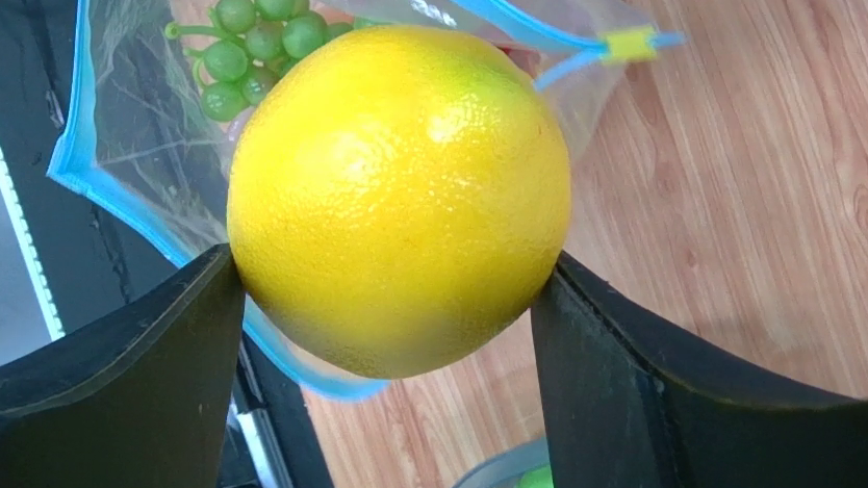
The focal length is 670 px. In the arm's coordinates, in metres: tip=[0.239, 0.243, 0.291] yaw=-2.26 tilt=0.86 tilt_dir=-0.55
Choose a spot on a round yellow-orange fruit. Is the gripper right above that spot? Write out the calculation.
Round yellow-orange fruit: pixel (401, 195)
Spot straight below the gripper: (379, 262)
Gap right in the picture ≈ 0.009 m
Gap up in the picture ≈ 0.017 m
Picture right, in the arm's axes = (cos(yaw), sin(yaw)) = (cos(-2.26), sin(-2.26)) = (-0.636, -0.772)
Picture up, in the arm's axes = (-sin(yaw), cos(yaw)) = (0.772, -0.636)
Move = gap right · picture right + gap up · picture up = 0.009 · (-0.636, -0.772) + 0.017 · (0.772, -0.636) = (0.007, -0.018) m
New position = tip + move = (0.239, 0.243) + (0.007, -0.018) = (0.246, 0.225) m
Distance to move = √(0.007² + (-0.018)²) = 0.019 m
Lined up (within 0.02 m)? 0.019 < 0.02, so yes
